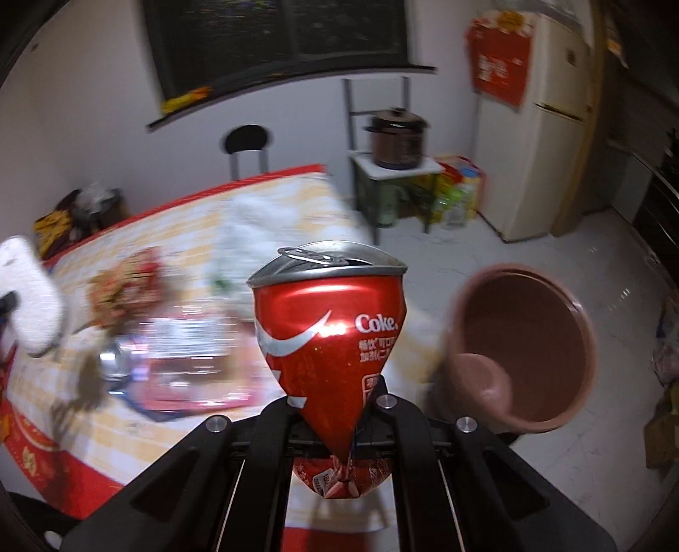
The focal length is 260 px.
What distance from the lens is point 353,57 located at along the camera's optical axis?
104.5 centimetres

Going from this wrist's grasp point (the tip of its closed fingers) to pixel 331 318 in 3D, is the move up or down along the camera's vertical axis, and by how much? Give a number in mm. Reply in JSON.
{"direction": "up", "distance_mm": 27}

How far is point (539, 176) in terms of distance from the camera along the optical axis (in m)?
0.984

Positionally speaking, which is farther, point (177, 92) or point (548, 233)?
point (548, 233)

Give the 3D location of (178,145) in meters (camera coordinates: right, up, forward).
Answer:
(-0.846, 0.724, 1.049)

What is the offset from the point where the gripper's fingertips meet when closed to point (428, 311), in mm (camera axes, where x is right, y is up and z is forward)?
(403, -91, 994)

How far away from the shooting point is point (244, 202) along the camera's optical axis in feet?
1.623

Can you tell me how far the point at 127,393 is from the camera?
0.697 ft

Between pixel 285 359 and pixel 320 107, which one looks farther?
pixel 320 107

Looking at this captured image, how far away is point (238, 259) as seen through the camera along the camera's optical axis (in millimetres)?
374

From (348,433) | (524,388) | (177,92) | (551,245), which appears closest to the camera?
(348,433)

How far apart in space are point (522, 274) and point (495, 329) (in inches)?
4.99

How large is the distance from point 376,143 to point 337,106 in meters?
0.350

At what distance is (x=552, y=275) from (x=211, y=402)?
166.0 centimetres

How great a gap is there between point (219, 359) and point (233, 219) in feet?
0.957

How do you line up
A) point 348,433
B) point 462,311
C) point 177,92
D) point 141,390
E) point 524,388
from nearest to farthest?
point 348,433 < point 141,390 < point 462,311 < point 524,388 < point 177,92

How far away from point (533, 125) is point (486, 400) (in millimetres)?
1271

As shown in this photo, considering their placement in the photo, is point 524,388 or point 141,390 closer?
point 141,390

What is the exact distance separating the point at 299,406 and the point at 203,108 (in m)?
1.432

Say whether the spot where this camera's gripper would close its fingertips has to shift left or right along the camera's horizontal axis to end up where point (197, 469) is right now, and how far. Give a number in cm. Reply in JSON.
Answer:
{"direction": "left", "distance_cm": 3.7}

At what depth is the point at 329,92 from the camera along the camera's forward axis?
1083 mm

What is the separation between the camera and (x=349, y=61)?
105.6cm

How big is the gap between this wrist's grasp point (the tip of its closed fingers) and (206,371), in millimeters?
198

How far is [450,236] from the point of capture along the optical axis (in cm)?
141.7

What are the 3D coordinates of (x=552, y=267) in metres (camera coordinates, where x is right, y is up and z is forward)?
(1.290, 0.092, 1.180)

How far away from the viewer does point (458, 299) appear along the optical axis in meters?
0.325

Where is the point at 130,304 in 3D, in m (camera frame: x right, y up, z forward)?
(-0.259, -0.027, 0.250)
